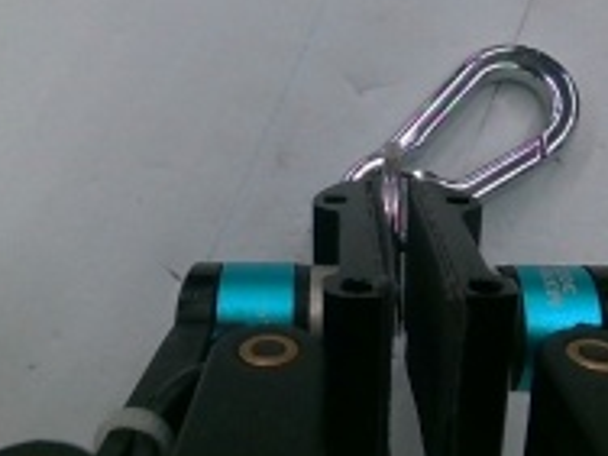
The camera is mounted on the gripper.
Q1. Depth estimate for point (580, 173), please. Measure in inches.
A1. 4.8 inches

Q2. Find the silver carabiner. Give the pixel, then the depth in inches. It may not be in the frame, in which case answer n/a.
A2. (496, 118), 5.0 inches

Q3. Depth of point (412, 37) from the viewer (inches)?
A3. 5.2 inches

